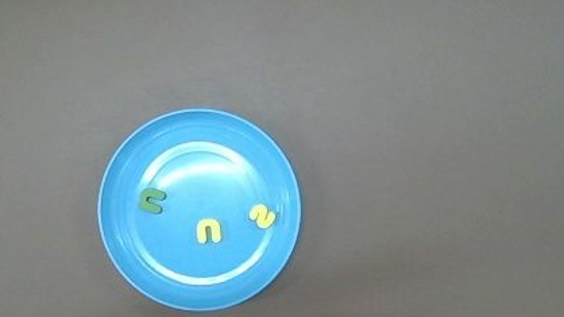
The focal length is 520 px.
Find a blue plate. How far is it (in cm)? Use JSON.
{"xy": [199, 197], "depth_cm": 52.9}
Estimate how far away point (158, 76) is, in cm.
52.6
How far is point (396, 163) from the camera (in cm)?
52.7
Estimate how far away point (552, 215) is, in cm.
52.7
